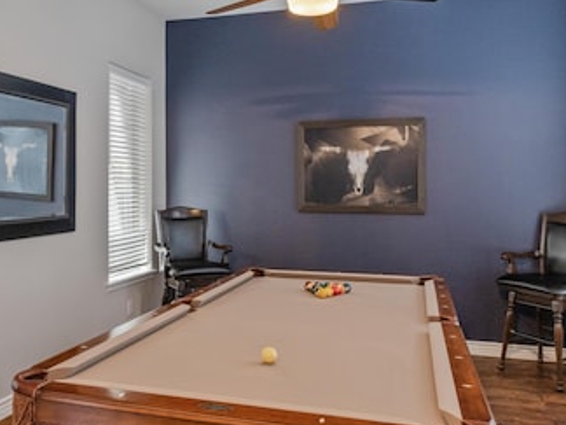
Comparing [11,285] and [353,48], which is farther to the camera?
[353,48]

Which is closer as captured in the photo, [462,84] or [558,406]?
[558,406]

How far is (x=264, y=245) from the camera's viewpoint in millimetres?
5094

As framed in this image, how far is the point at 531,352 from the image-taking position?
178 inches

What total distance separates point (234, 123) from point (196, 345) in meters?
3.42

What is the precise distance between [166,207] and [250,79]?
1409mm

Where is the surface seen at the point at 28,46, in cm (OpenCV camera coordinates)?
(-155, -101, 336)

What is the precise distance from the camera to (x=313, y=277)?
142 inches

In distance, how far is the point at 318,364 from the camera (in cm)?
177

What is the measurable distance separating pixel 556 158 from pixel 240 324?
10.9 feet

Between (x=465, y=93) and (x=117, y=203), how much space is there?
2956mm

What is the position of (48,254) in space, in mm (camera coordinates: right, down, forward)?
(-1532, 275, 3557)

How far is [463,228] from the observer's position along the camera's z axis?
4692mm

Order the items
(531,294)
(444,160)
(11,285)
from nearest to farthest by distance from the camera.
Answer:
(11,285) < (531,294) < (444,160)

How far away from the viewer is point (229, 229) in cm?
516

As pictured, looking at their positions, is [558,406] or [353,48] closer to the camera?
[558,406]

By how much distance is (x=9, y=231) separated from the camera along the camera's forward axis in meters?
3.15

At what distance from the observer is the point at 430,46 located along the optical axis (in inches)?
187

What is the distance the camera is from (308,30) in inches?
196

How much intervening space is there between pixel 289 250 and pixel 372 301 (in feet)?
7.38

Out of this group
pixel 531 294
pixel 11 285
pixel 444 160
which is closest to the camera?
pixel 11 285

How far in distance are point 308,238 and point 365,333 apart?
9.25ft

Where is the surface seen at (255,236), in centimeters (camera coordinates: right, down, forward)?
(-26, 23, 511)
